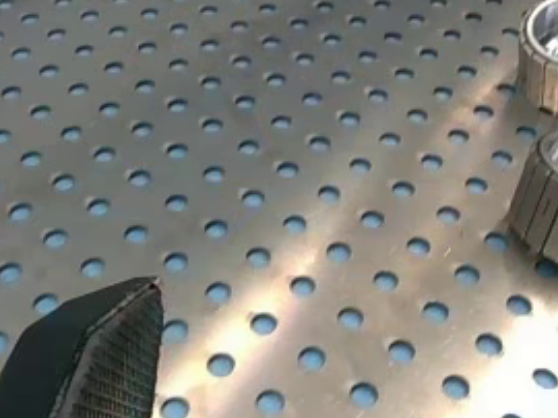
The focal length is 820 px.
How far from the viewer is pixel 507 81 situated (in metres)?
0.260

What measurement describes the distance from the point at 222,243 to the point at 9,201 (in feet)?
0.196

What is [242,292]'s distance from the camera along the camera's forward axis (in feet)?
0.660

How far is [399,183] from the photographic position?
0.228 metres

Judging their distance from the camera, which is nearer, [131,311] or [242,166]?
[131,311]

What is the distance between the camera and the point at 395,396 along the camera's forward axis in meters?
0.182

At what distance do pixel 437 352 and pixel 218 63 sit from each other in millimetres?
122

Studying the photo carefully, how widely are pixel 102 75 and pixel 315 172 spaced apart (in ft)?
0.257

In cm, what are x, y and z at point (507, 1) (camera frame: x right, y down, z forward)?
(8.3, -7.6, 29.2)

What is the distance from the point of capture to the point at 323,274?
20.5 centimetres

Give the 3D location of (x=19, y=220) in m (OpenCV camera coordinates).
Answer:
(-0.068, 0.003, 0.216)

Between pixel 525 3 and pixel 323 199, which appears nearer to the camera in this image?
pixel 323 199

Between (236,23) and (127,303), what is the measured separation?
0.645 ft

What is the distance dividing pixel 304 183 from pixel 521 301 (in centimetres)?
6.6

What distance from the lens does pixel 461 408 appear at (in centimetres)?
18.1

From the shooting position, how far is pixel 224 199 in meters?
0.222

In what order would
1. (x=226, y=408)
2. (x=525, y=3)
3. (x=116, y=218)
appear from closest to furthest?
(x=226, y=408) < (x=116, y=218) < (x=525, y=3)

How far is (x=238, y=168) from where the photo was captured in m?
0.229

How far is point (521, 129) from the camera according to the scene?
246mm

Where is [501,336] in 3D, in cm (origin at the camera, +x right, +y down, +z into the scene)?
(5.3, 3.0, 19.3)

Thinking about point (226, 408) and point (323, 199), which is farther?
point (323, 199)

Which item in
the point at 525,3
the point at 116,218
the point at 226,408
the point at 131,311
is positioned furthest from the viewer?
the point at 525,3
